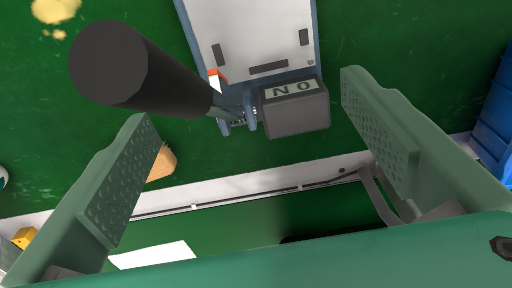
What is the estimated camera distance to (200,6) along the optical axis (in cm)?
22.0

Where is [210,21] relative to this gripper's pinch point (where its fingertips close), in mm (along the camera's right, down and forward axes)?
(-33, -87, 82)

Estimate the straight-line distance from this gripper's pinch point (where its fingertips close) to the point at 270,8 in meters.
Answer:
0.125

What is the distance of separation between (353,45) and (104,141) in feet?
1.001

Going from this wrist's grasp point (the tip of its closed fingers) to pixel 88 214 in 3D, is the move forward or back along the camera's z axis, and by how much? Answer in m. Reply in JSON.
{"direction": "back", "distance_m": 0.055}

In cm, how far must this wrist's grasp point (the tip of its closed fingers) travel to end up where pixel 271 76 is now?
13.0

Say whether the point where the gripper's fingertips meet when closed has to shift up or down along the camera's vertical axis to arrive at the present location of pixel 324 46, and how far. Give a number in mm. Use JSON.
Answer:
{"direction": "up", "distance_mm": 78}

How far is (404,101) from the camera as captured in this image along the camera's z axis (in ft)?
0.317

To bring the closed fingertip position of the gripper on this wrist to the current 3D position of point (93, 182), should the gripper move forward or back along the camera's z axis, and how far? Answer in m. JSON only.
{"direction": "back", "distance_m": 0.045}

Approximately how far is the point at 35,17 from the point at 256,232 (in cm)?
39.0

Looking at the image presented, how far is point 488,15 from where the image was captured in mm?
252

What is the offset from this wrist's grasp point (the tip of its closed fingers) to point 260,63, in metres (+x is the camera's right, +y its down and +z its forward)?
(0.011, -0.057, 0.106)

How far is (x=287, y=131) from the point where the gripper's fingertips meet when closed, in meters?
0.110

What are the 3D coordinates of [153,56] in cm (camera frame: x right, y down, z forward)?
(-2.6, -2.2, 6.6)

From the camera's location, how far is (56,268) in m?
0.075

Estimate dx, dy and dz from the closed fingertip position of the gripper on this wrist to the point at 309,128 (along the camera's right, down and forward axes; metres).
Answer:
(0.057, 0.005, 0.102)

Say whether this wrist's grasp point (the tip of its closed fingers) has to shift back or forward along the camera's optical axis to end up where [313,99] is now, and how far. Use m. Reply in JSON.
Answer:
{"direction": "forward", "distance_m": 0.084}

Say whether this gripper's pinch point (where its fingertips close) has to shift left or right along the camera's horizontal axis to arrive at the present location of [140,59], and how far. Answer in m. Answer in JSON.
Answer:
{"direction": "left", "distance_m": 0.021}

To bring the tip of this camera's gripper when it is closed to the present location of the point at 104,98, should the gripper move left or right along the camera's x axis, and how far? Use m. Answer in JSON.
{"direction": "left", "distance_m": 0.031}

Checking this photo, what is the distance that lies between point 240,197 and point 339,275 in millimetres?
349
